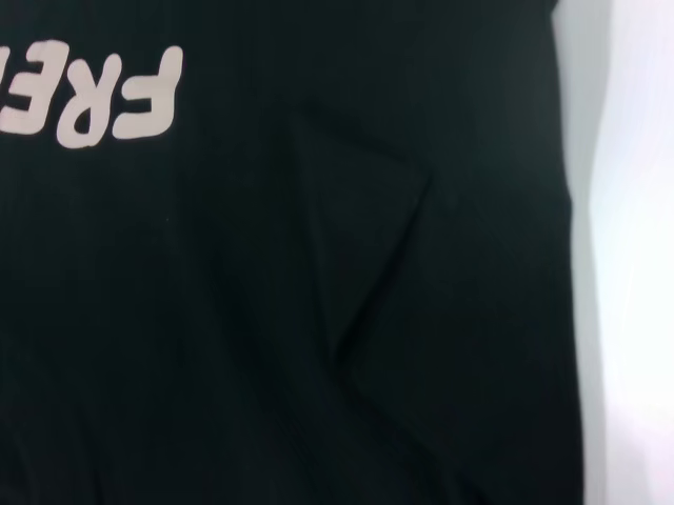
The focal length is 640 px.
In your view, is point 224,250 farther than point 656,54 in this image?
Yes

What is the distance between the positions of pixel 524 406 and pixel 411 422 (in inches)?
1.54

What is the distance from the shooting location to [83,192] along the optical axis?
12.21 inches

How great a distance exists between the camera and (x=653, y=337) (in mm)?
207

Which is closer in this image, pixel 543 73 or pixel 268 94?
pixel 543 73

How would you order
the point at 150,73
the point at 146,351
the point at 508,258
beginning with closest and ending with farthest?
the point at 508,258
the point at 146,351
the point at 150,73

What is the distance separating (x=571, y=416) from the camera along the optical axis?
0.681 ft

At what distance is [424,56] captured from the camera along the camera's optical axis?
262 millimetres

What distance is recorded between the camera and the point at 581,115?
0.233 meters

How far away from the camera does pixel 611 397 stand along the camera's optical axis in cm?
20.5

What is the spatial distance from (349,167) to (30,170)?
0.576 ft

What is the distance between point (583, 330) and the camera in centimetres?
21.3

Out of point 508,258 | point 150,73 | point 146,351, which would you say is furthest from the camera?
point 150,73

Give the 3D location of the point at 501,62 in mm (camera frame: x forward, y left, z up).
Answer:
(249, -61, 74)

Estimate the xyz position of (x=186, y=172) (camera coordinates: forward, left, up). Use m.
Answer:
(0.291, 0.071, 0.037)

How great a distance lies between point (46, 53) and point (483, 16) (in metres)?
0.238

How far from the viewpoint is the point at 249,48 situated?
29.8 cm

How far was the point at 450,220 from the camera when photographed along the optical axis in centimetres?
23.9

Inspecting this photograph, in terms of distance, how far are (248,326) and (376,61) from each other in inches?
4.85

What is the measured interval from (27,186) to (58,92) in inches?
2.12

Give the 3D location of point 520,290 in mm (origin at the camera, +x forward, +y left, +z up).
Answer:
(223, -62, -13)

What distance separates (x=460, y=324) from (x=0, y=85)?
290 millimetres
